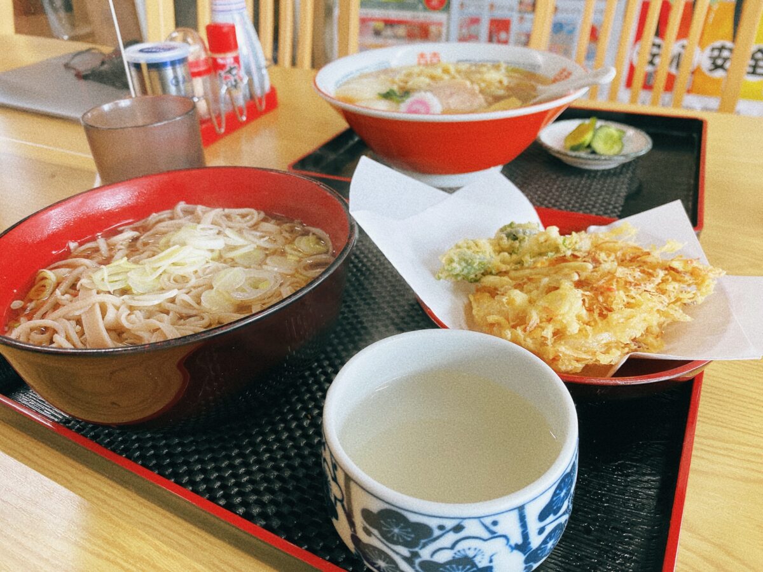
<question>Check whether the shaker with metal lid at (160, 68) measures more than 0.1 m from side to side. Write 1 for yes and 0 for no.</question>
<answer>0</answer>
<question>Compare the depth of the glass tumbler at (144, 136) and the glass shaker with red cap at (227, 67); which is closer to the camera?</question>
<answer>The glass tumbler</answer>
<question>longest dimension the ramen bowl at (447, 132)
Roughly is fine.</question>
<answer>0.19 m</answer>
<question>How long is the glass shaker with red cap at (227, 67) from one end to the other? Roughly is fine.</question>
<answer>0.09 m</answer>
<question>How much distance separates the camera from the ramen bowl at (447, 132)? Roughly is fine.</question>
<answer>0.56 m</answer>
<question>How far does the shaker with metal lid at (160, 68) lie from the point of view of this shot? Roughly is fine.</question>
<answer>0.65 m</answer>
